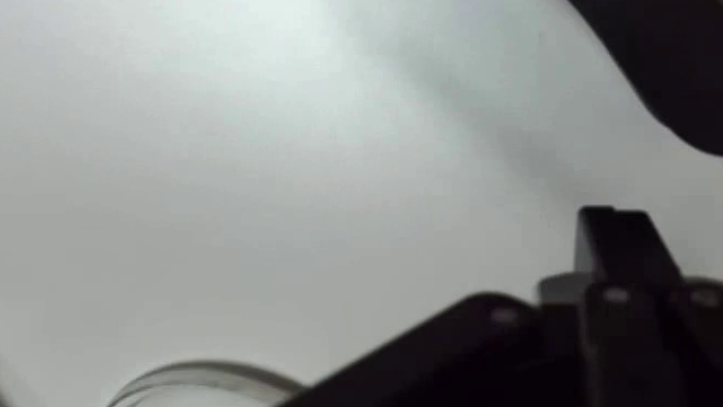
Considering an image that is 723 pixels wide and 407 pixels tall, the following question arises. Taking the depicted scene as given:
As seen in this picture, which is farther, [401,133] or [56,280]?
[56,280]

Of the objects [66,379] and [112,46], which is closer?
[112,46]

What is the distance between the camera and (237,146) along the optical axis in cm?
31.2

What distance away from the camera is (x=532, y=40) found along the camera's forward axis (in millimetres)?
278

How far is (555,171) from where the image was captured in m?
0.298

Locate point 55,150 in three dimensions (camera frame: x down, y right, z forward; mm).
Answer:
(-20, -114, 323)

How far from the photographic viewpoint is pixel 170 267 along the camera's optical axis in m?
0.339

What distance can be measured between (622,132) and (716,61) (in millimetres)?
56

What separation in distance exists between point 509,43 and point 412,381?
19.7 cm

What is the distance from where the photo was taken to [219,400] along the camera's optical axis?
36.4 centimetres

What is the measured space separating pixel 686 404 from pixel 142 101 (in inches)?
10.05

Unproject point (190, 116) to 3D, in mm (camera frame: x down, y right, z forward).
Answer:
(-32, -62, 309)

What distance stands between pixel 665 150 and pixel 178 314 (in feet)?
0.682

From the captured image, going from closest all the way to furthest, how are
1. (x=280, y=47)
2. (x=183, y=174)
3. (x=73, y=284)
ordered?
(x=280, y=47), (x=183, y=174), (x=73, y=284)

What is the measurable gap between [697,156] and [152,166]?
20.6cm

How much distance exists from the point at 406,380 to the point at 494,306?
0.071 feet

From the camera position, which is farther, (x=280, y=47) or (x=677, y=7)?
(x=280, y=47)

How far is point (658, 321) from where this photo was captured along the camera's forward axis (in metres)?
0.118

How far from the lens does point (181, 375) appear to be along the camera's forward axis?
0.357 meters

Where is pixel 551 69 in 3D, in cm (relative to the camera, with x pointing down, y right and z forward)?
(-4.8, 6.8, 28.1)

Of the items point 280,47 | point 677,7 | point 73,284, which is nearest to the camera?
point 677,7

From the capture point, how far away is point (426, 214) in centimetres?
31.3

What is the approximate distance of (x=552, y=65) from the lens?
28.0 centimetres
